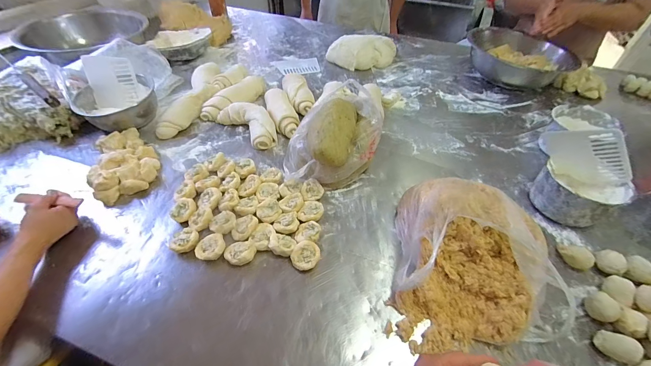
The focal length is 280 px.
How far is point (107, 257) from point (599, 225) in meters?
0.968

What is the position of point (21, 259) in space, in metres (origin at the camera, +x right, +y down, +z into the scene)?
(-0.465, 0.116, 0.429)

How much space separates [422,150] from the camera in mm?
734

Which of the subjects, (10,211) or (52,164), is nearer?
(10,211)

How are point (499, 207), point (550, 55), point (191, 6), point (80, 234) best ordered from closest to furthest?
point (499, 207)
point (80, 234)
point (550, 55)
point (191, 6)

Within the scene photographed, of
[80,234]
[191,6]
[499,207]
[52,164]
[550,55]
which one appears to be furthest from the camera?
[191,6]

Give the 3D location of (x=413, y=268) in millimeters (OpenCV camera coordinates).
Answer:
(157, 152, 498)

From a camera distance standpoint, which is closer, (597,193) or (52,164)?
(597,193)

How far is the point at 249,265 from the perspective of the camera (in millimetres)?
510

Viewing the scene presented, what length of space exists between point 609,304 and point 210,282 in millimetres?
647

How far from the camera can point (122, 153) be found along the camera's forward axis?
636 millimetres

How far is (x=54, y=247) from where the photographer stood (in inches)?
20.50

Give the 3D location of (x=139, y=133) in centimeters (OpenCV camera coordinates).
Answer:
(-49.1, -13.2, 74.0)

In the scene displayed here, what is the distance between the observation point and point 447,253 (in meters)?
0.479

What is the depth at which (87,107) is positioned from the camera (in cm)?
74.6

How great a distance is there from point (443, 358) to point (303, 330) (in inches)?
7.97

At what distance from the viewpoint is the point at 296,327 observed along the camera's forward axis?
17.25 inches

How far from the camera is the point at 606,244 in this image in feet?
1.812

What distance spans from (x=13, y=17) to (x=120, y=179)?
859mm

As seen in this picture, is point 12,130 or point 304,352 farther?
point 12,130

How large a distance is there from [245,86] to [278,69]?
0.235 m

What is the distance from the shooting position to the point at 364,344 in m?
0.428

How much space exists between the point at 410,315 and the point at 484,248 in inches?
6.45
